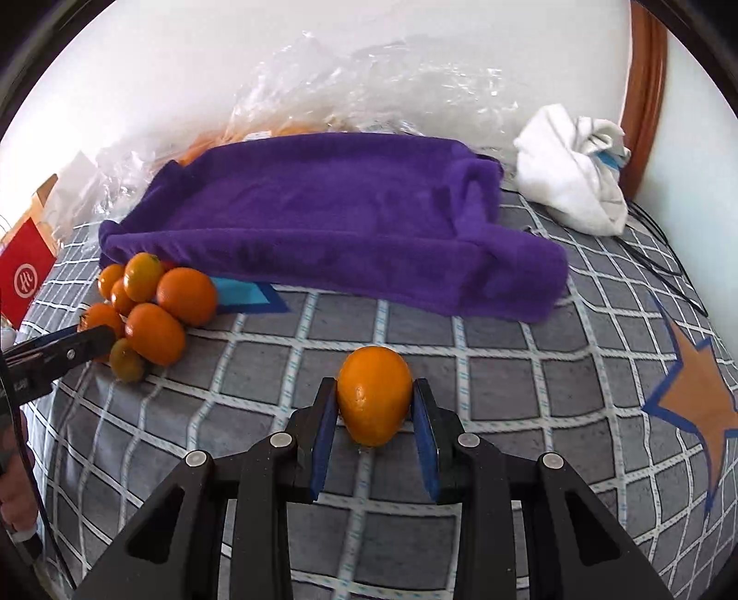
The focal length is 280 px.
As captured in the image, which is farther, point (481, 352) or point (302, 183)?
point (302, 183)

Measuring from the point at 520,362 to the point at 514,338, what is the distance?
0.015 meters

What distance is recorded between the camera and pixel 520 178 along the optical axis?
23.4cm

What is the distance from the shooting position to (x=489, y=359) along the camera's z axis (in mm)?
137

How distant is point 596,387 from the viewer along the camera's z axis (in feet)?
0.380

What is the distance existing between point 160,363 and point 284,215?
153 millimetres

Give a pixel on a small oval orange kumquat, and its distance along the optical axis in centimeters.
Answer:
(375, 394), 9.9 centimeters

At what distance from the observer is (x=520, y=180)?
236 mm

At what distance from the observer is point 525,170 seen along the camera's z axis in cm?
23.1

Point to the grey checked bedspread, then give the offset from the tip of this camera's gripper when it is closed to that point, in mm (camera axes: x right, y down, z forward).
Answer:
[507,382], offset (65, -2, -1)

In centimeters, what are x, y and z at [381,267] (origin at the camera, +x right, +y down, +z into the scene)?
(0.4, -2.5, 15.2)

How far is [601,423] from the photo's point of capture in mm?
103

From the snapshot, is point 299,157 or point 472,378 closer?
point 472,378

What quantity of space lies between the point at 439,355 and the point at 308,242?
0.304 feet

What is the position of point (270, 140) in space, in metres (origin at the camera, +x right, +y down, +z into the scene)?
(-0.127, -0.215, 0.286)

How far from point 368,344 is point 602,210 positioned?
9.28 inches

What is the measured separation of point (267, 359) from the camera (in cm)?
14.2

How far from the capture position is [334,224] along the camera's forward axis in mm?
209

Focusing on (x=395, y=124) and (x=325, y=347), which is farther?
(x=395, y=124)
